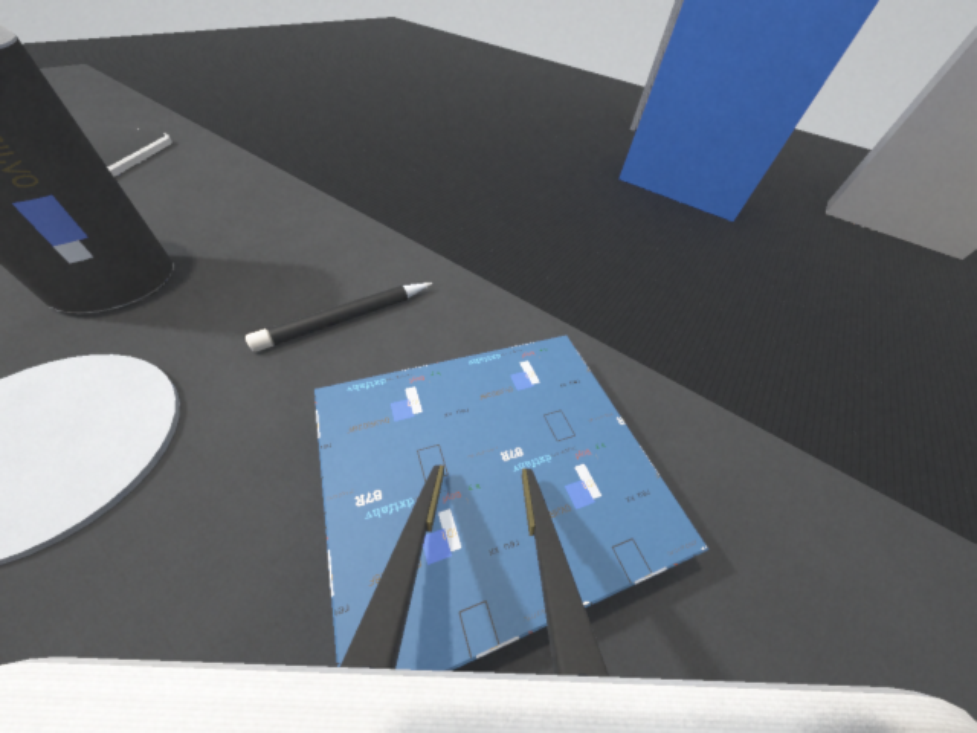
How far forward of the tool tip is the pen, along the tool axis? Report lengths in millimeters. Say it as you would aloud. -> ninety-two millimetres
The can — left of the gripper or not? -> yes
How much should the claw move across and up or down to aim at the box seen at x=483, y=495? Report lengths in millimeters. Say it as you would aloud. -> right zero millimetres, then down ten millimetres
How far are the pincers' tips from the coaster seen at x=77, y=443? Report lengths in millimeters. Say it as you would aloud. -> one hundred eighty-three millimetres
